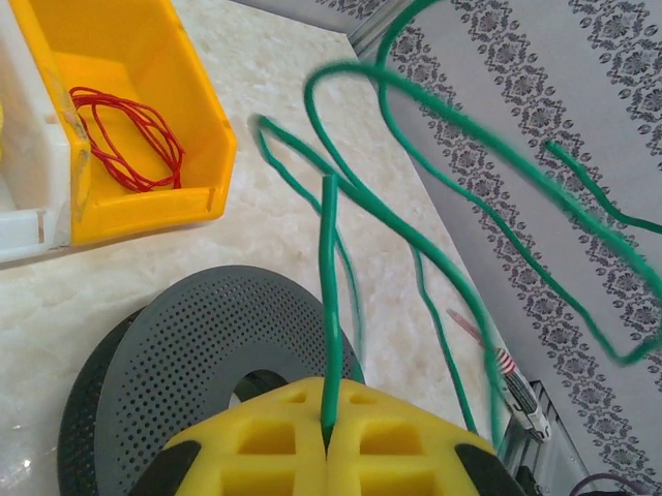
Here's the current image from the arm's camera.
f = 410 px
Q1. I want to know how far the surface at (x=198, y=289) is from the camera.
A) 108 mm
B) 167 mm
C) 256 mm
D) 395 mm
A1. C

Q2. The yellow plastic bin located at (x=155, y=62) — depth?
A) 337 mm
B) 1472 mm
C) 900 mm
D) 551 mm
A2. A

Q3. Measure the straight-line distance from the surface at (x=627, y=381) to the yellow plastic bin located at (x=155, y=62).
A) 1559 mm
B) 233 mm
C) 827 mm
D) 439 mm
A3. C

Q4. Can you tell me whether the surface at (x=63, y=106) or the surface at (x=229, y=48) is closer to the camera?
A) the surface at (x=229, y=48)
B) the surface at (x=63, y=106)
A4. B

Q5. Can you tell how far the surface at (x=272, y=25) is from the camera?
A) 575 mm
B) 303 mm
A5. A

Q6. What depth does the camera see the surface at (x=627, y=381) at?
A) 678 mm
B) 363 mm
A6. A

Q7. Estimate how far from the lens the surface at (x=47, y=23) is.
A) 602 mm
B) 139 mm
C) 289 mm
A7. C

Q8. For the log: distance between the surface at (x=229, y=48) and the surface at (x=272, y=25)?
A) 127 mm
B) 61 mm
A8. A

